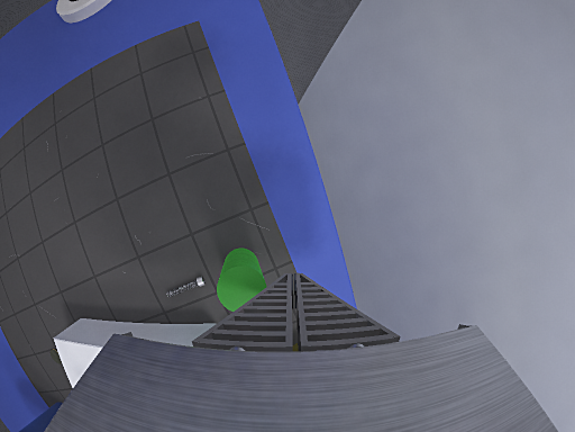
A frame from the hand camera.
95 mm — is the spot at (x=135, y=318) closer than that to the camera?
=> no
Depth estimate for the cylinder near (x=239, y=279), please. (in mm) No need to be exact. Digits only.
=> 131
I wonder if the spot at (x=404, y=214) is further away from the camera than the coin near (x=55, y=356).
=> yes
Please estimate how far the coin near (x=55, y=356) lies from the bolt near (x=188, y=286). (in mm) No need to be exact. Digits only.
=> 199
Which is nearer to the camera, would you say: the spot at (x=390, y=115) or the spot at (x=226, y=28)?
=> spot at (x=226, y=28)
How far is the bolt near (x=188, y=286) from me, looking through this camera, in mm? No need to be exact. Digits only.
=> 184
